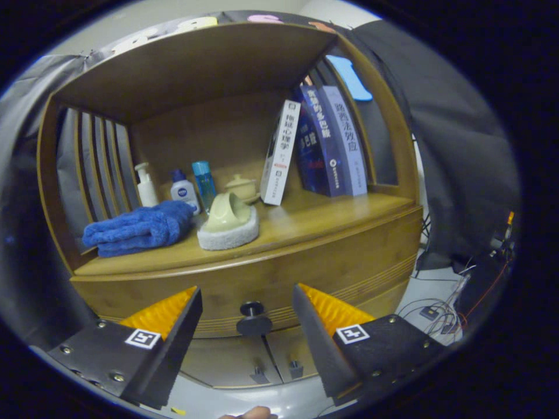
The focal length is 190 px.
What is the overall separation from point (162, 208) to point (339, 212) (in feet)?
0.860

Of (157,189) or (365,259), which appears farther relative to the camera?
(157,189)

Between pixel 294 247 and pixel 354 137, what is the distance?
0.260m

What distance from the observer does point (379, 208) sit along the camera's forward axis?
24.2cm

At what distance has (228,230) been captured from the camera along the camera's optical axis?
0.641ft

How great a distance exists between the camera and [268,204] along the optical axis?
1.304 ft

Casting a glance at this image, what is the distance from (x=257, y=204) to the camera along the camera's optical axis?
417 millimetres

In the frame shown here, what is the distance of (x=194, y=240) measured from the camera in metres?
0.238

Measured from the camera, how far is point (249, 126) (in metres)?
0.489

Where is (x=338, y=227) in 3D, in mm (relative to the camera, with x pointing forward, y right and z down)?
(209, 68, 23)

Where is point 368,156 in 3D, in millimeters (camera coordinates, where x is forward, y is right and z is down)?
(314, 168, -111)

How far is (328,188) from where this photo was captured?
1.182ft

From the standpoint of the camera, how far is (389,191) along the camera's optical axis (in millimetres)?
288

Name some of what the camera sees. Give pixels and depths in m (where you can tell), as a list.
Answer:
- dark round drawer knob (253, 320)
- sponge (228, 220): 0.198 m
- blue towel (140, 230): 0.205 m
- countertop (312, 224): 0.232 m

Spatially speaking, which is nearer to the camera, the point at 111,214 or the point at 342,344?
the point at 342,344

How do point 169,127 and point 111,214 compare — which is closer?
point 111,214

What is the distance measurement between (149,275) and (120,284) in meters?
0.050

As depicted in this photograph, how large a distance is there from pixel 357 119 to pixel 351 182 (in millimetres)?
140
